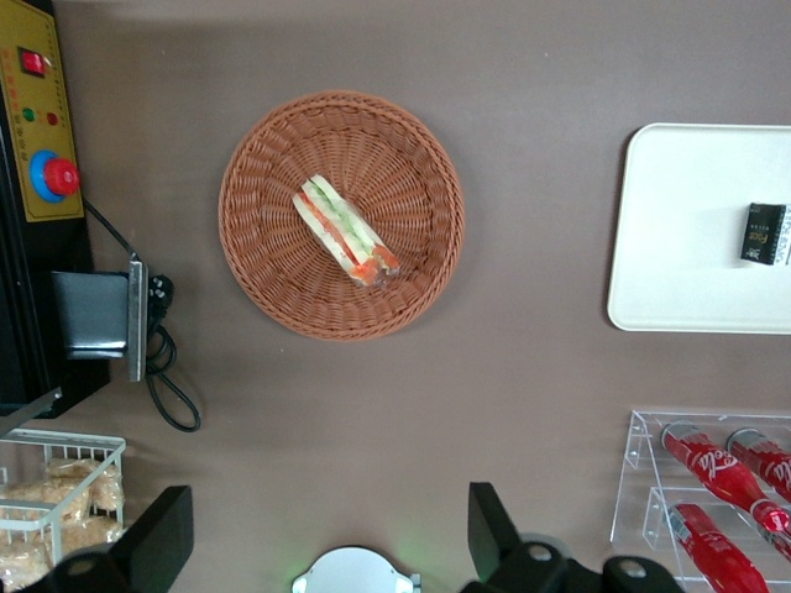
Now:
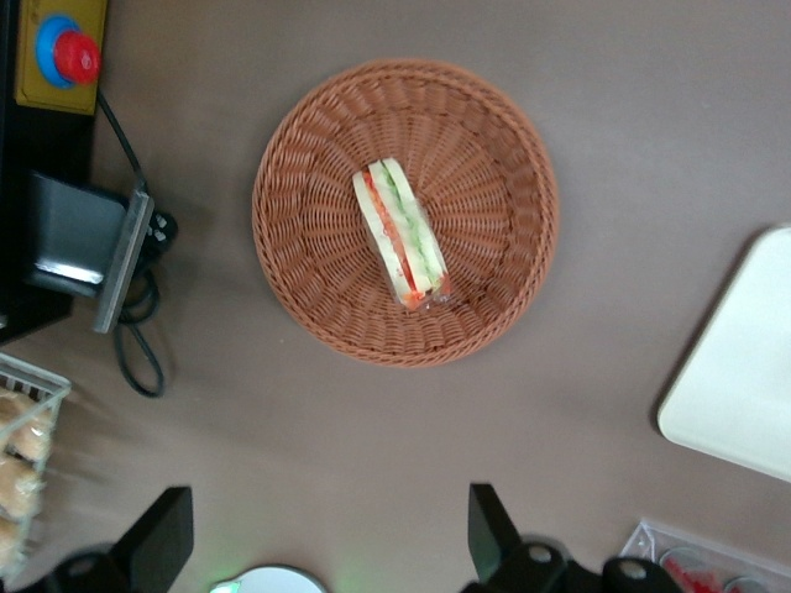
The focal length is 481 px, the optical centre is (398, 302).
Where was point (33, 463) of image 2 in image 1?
[114, 513]
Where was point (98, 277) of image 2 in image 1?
[121, 340]
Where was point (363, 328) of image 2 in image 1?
[341, 315]
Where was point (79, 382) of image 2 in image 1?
[132, 437]
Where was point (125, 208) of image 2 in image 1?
[127, 278]
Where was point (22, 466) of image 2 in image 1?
[106, 519]
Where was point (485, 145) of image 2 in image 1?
[386, 141]
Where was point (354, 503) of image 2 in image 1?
[385, 471]
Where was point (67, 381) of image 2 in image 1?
[121, 439]
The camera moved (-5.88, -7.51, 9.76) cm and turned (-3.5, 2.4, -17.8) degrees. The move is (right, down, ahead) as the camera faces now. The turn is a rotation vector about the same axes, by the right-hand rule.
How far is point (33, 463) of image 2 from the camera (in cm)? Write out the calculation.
Match in image 1: (114, 513)
Lens distortion: small
Corrected for the turn = (114, 513) rotated by (3.5, -2.4, 17.8) degrees = (45, 385)
Disparity in y = 385 - 463 = -78 px
Pixels from centre = 385 - 302 = 83 px
Depth = (focal length * move down - pixels from centre * move ahead) / disparity = (481 * (-7.51) - 83 * 9.76) / (-78) = (-3612.31 - 810.08) / (-78) = -4422.39 / (-78) = 56.7 cm
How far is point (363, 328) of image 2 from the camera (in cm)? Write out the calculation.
Match in image 1: (341, 315)
Lens distortion: small
Corrected for the turn = (341, 315) rotated by (3.5, -2.4, 17.8) degrees = (324, 265)
Disparity in y = 265 - 328 = -63 px
Pixels from centre = 265 - 302 = -37 px
Depth = (focal length * move down - pixels from centre * move ahead) / disparity = (481 * (-7.51) - (-37) * 9.76) / (-63) = (-3612.31 - (-361.12)) / (-63) = -3251.19 / (-63) = 51.6 cm
